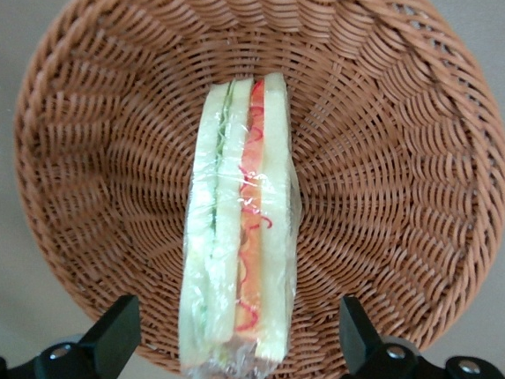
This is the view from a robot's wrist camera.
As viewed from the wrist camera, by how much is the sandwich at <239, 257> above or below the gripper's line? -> 2 centimeters up
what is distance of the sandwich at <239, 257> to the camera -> about 15 centimeters
